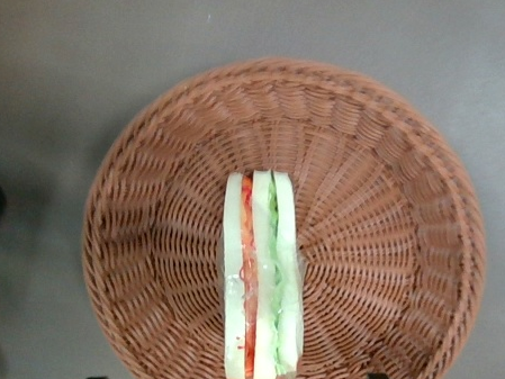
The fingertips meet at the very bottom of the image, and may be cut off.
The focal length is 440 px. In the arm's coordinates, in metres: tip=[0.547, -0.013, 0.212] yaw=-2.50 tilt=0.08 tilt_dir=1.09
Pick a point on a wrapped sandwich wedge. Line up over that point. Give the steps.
Wrapped sandwich wedge: at (261, 280)
Where the gripper would land: (291, 277)
Gap right in the image ≈ -0.019 m
Gap up in the image ≈ 0.000 m
Image right, in the arm's axes = (cos(yaw), sin(yaw)) = (cos(-2.50), sin(-2.50)) = (-0.801, -0.598)
Image up, in the arm's axes = (-sin(yaw), cos(yaw)) = (0.598, -0.801)
Move = gap right × image right + gap up × image up = -0.019 × (-0.801, -0.598) + 0.000 × (0.598, -0.801) = (0.015, 0.011) m
Goal = tip + move = (0.547, -0.013) + (0.015, 0.011) = (0.562, -0.002) m
Length of the move = √(0.015² + 0.011²) = 0.019 m
Lined up before moving (within 0.02 m)? 0.019 < 0.02, so yes
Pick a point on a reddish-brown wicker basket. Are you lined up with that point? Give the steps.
Reddish-brown wicker basket: at (407, 174)
Where the gripper would land: (291, 277)
Gap right in the image ≈ 0.082 m
Gap up in the image ≈ 0.063 m
Image right, in the arm's axes = (cos(yaw), sin(yaw)) = (cos(-2.50), sin(-2.50)) = (-0.801, -0.598)
Image up, in the arm's axes = (-sin(yaw), cos(yaw)) = (0.598, -0.801)
Move = gap right × image right + gap up × image up = 0.082 × (-0.801, -0.598) + 0.063 × (0.598, -0.801) = (-0.028, -0.099) m
Goal = tip + move = (0.547, -0.013) + (-0.028, -0.099) = (0.519, -0.112) m
Length of the move = √((-0.028)² + (-0.099)²) = 0.103 m
Lined up (within 0.02 m)? 0.103 ≥ 0.02, so no
